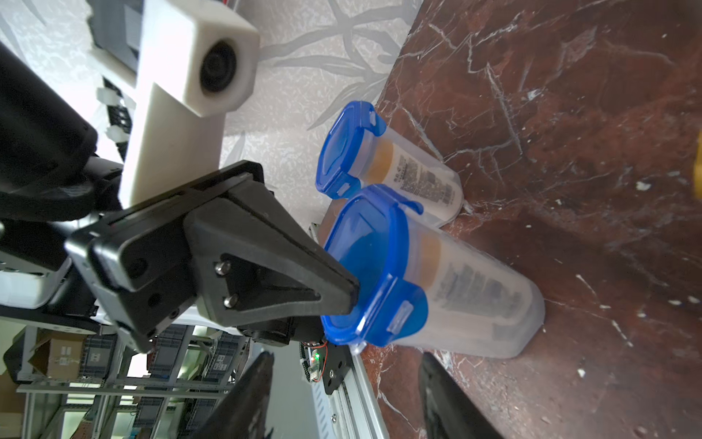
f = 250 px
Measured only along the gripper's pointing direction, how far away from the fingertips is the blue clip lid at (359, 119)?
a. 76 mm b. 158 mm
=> b
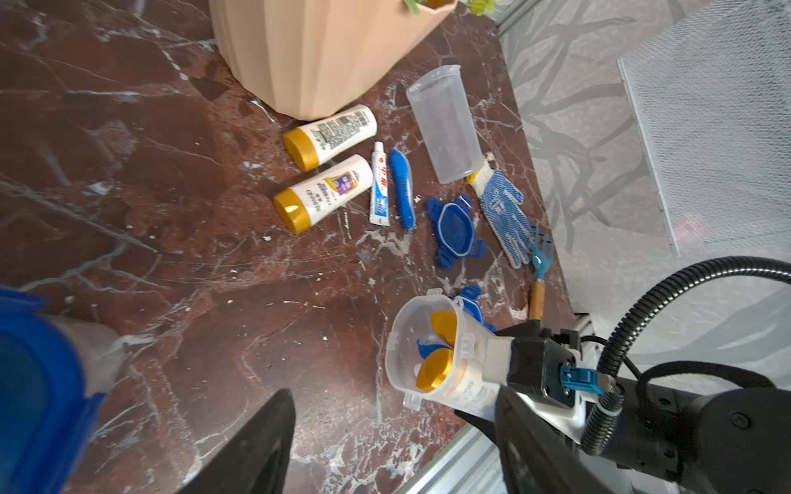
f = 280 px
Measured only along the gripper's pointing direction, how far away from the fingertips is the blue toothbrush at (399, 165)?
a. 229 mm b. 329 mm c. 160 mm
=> b
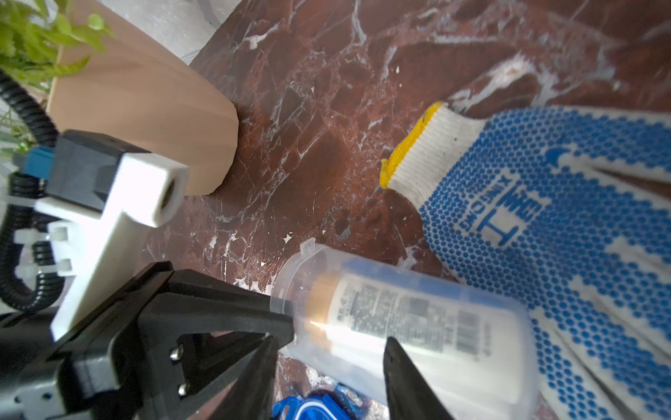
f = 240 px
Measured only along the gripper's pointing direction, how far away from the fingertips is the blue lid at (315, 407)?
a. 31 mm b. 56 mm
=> b
